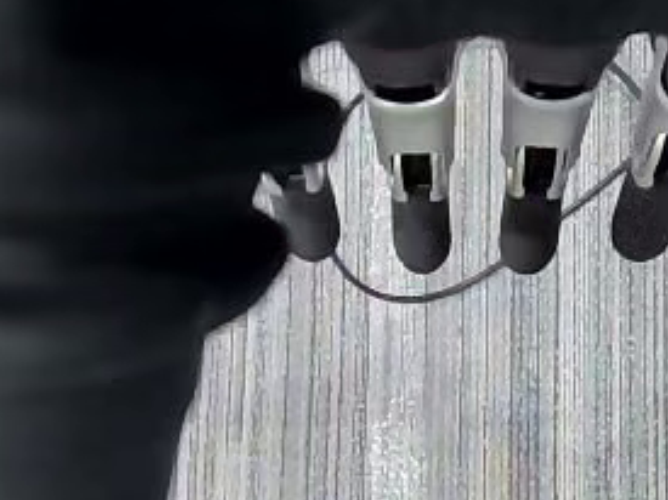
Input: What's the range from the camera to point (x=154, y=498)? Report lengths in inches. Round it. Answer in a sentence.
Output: In this image, the depth of point (x=154, y=498) is roughly 3 inches.
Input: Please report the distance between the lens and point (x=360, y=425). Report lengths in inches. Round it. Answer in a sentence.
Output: Measured from the camera, point (x=360, y=425) is 26 inches away.
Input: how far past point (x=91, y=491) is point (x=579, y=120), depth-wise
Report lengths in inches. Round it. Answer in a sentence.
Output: With point (x=91, y=491) set to zero depth, point (x=579, y=120) sits at 3 inches.
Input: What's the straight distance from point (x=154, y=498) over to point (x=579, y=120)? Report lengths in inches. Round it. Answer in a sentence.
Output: The actual distance between point (x=154, y=498) and point (x=579, y=120) is close to 4 inches.
